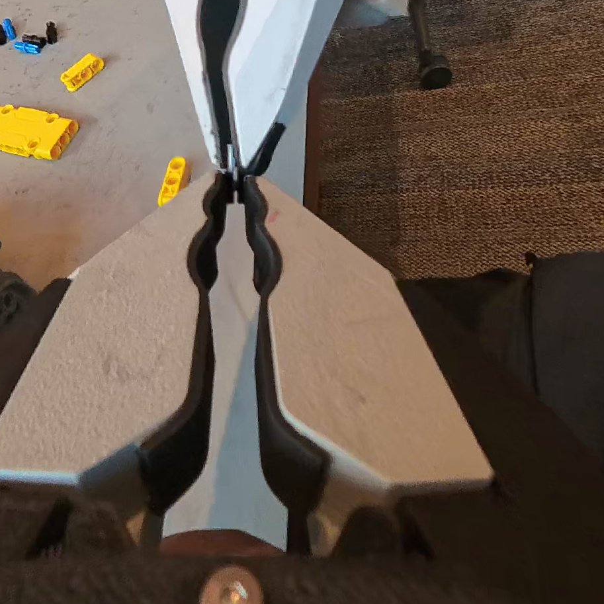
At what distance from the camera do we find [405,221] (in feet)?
3.194

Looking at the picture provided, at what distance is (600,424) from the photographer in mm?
248

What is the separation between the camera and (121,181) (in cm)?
22.7

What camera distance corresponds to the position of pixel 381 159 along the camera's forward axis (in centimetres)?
103.1

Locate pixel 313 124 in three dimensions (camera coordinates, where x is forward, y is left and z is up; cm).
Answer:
(23.3, -0.4, 8.1)

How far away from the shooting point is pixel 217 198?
11.8cm

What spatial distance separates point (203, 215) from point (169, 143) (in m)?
0.141

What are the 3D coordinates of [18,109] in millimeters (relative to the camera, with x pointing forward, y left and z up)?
(248, 147, 100)

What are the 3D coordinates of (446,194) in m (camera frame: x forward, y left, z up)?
(0.980, -0.253, 0.202)

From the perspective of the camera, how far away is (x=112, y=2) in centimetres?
28.6

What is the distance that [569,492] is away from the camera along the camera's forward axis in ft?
0.233

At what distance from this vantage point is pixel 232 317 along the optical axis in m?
0.192

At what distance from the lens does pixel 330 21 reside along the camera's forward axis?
11.9 cm
